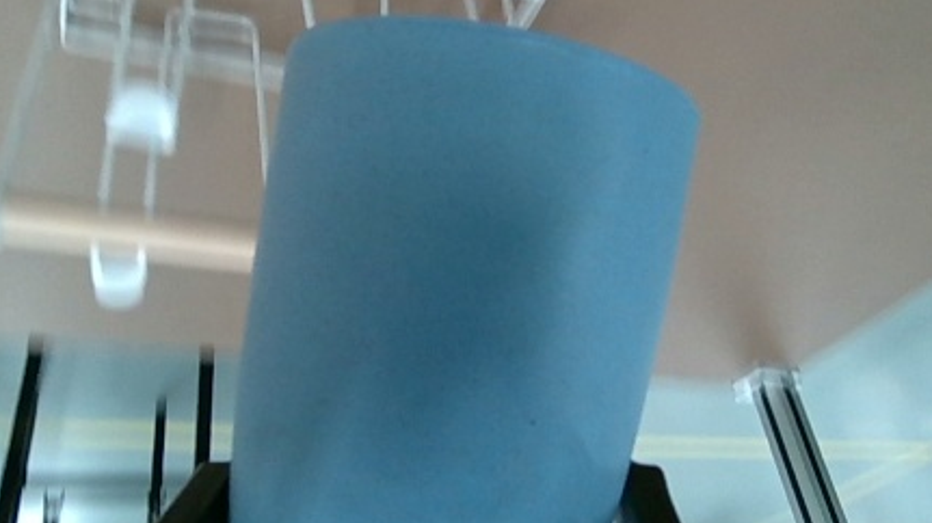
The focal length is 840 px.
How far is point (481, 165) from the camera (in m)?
0.12
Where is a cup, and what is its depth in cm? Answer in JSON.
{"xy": [457, 364], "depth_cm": 11.6}
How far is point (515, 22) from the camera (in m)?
0.46
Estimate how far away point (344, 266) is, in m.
0.12
